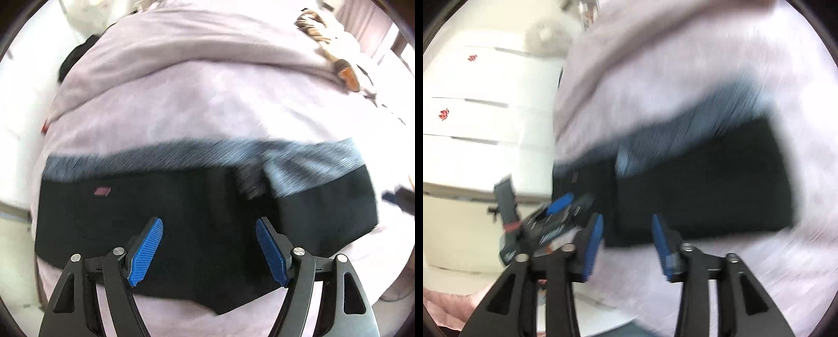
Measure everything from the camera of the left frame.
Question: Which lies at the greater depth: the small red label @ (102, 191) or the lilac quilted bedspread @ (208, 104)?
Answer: The lilac quilted bedspread

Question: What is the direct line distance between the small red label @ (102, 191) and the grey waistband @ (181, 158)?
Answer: Approx. 0.125m

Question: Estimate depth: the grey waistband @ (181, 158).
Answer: Approx. 0.205m

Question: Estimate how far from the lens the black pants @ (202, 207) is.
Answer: Approx. 0.194m

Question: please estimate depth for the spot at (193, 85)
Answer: Approx. 0.249m

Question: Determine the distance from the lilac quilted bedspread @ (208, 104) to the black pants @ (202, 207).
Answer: Approx. 0.159m

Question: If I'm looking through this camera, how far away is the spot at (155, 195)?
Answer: Approx. 0.196m

